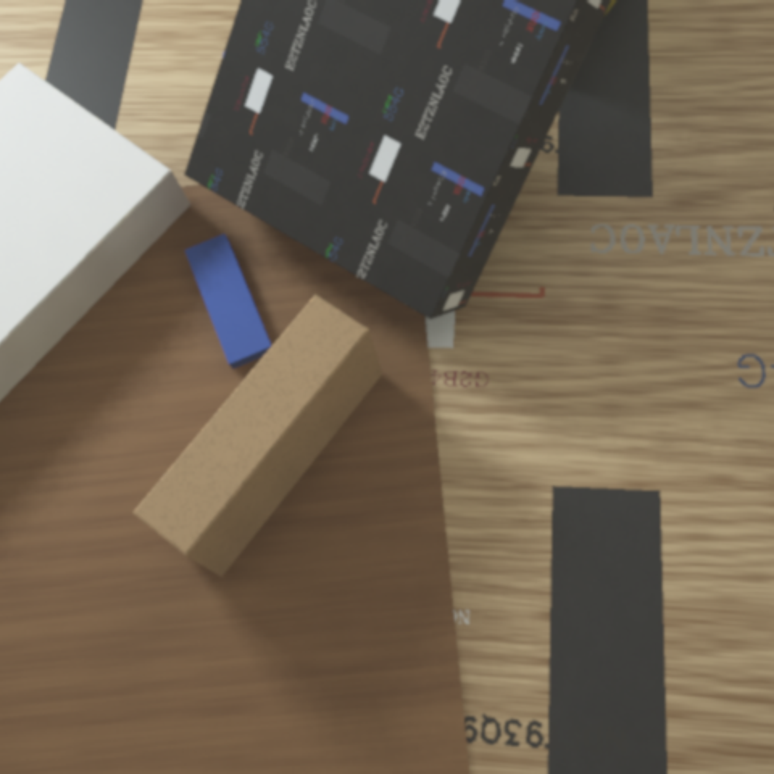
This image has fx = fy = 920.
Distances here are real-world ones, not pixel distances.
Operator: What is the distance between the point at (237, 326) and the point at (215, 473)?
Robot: About 9 cm.
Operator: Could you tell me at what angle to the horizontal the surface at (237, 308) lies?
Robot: About 0 degrees.
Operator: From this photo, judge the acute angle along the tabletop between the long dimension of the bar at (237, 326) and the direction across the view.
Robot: About 67 degrees.
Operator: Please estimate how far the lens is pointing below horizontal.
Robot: About 68 degrees.
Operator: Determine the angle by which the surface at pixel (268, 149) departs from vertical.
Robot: About 52 degrees.
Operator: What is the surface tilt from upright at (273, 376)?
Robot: About 90 degrees.
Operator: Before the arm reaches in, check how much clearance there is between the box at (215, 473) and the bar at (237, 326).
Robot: About 2 cm.
